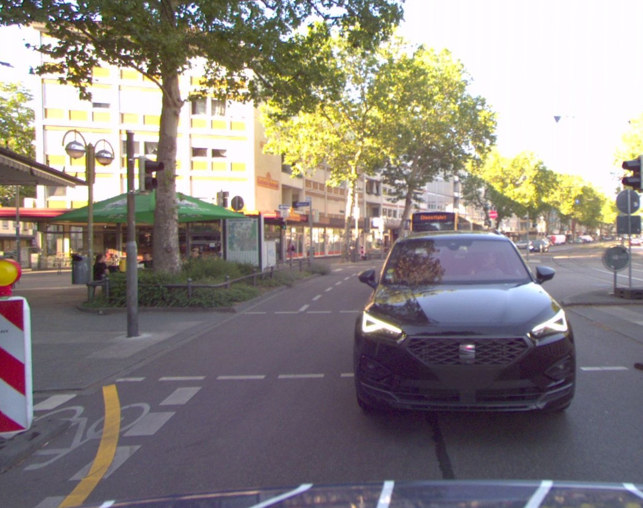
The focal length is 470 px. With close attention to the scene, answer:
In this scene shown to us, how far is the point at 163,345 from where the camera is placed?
318 inches

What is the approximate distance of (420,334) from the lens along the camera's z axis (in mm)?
3631

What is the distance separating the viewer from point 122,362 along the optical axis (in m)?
7.12

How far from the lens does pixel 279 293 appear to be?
46.6ft

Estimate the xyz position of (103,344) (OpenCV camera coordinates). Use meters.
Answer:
(-3.51, 1.50, 8.41)

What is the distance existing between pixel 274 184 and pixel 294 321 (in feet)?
89.0

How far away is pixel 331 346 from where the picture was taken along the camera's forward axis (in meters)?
7.44

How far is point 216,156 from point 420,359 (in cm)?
3779

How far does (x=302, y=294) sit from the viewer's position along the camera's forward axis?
47.0 feet

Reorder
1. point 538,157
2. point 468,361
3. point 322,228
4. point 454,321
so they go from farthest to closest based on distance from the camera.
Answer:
point 538,157, point 322,228, point 454,321, point 468,361

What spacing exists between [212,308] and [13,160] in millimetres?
6339

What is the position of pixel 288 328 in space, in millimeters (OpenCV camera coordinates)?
(-536, 1427, 9120)

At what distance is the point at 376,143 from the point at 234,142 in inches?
397

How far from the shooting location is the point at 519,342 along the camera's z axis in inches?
129

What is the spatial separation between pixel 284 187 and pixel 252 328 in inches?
1266

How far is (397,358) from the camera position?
3.48 meters

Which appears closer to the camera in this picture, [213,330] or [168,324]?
[213,330]

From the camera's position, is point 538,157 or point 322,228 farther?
point 538,157

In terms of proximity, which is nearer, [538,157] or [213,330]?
[213,330]

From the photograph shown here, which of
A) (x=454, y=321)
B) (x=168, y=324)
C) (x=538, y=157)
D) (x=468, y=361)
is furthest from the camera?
(x=538, y=157)

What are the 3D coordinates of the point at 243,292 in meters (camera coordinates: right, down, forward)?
(-1.81, 0.96, 12.02)

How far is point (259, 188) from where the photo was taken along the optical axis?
111 feet

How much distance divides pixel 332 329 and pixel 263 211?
76.3ft
